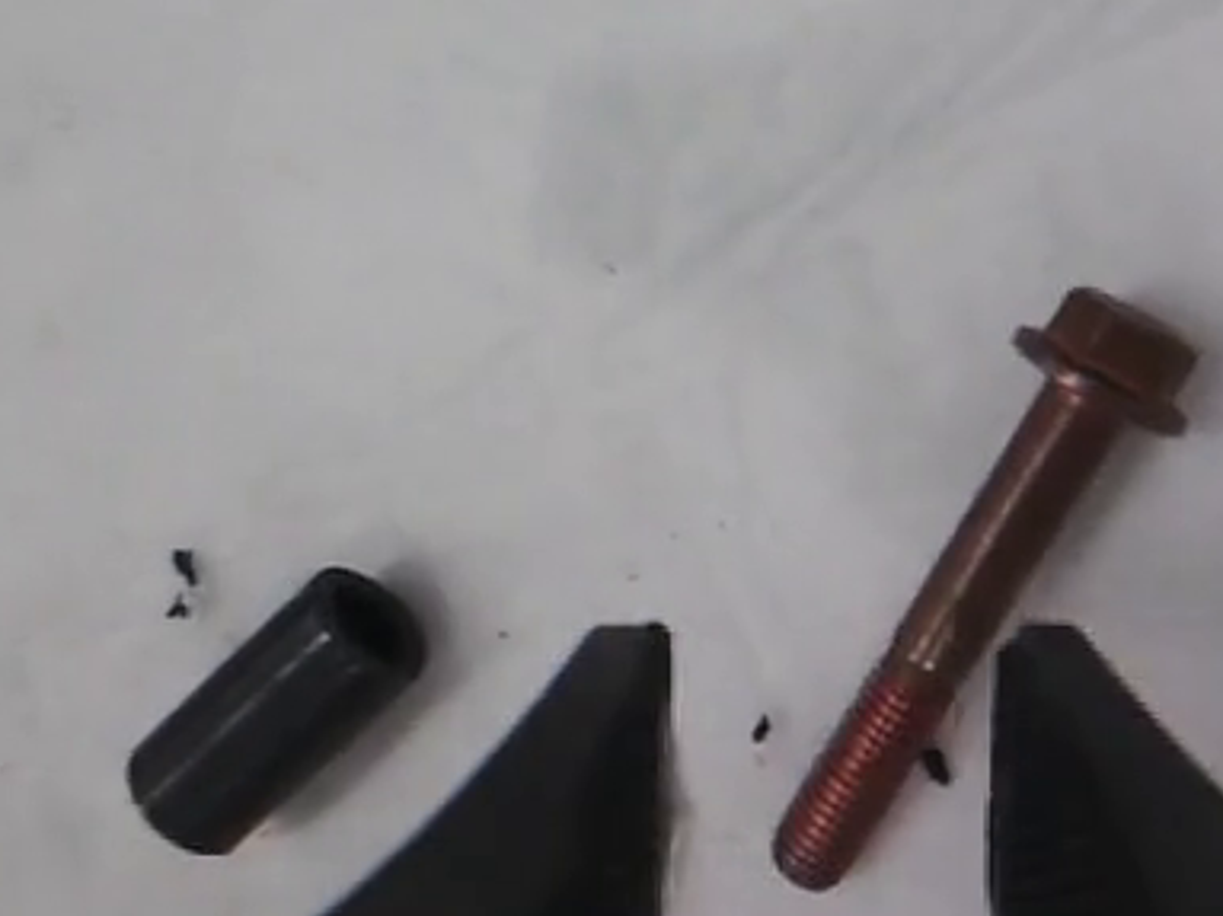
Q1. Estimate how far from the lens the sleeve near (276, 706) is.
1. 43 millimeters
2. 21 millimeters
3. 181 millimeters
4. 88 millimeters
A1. 3. 181 millimeters

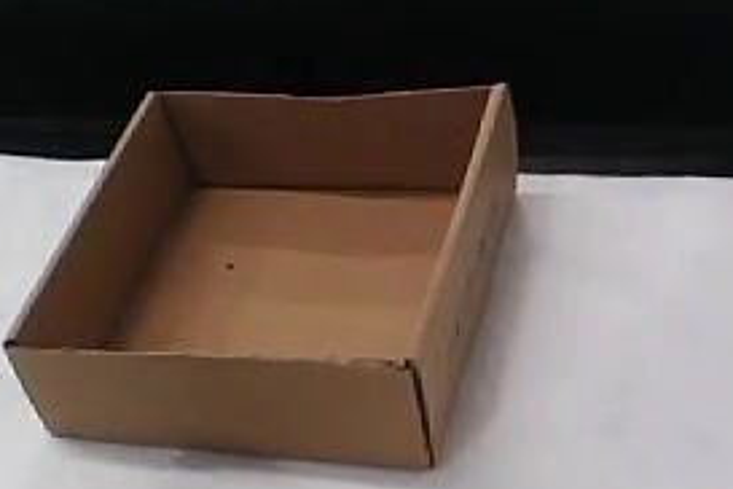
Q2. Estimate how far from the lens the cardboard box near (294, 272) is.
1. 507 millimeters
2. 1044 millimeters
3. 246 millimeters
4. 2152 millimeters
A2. 1. 507 millimeters

